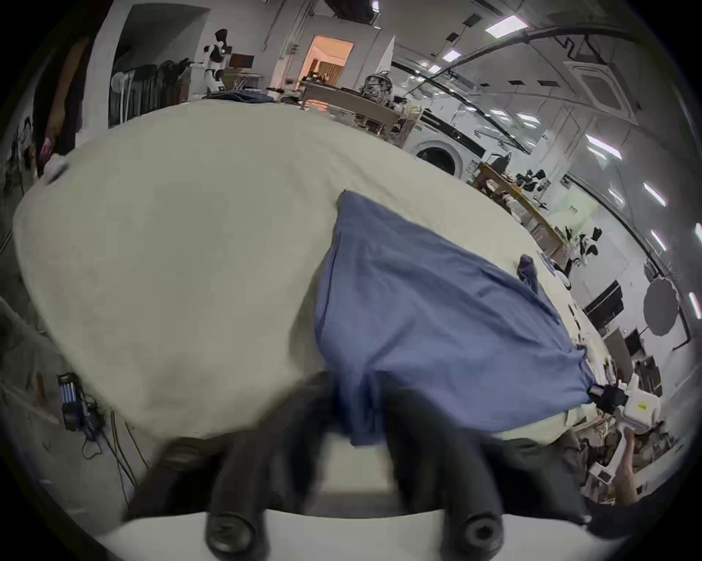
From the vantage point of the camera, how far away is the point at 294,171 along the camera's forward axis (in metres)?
0.294

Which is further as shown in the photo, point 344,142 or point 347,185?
point 344,142

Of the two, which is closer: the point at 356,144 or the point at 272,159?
the point at 272,159

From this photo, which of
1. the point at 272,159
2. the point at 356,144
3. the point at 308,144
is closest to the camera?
the point at 272,159

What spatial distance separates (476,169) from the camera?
4.283 ft

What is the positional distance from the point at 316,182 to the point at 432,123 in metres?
1.419

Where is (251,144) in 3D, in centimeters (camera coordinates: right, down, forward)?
(-19.1, -26.3, 31.5)

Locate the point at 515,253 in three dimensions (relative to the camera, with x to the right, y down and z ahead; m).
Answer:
(0.535, -0.091, 0.538)

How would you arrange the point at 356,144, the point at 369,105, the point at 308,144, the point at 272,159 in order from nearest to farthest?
1. the point at 272,159
2. the point at 308,144
3. the point at 356,144
4. the point at 369,105

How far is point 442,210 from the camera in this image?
1.473 ft

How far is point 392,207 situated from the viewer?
33.9 cm

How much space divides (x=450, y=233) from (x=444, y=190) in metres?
0.329

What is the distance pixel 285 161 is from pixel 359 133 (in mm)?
682

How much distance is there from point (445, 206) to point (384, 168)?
0.611 ft

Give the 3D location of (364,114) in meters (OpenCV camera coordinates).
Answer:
(0.102, -1.276, 1.265)

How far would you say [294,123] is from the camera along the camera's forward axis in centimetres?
51.0

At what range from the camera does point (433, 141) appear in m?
1.222

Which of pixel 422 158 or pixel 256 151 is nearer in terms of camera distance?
pixel 256 151

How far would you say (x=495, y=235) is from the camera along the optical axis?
54.5cm

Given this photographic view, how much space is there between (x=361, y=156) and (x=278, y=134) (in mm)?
216

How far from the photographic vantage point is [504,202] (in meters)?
3.478

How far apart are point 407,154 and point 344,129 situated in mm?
322

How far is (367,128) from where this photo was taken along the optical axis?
1.634 m
